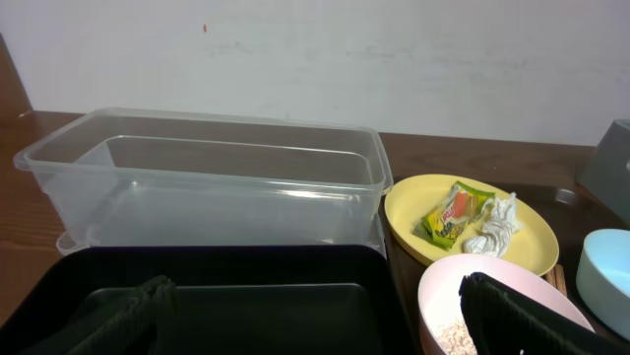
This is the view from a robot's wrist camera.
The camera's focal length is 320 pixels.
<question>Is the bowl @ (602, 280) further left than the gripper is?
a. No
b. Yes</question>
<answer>a. No</answer>
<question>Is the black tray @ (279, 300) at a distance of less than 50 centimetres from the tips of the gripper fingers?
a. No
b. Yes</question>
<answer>b. Yes</answer>
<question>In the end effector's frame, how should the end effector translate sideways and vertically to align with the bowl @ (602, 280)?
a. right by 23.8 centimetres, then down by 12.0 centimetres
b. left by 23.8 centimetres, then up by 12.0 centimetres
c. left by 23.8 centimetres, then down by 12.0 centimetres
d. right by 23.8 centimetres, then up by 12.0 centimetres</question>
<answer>a. right by 23.8 centimetres, then down by 12.0 centimetres</answer>
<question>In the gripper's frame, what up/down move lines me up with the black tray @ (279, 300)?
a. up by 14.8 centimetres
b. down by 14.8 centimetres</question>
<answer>b. down by 14.8 centimetres</answer>
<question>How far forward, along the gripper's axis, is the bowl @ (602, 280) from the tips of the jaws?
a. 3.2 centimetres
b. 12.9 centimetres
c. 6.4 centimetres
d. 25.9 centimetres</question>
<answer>b. 12.9 centimetres</answer>
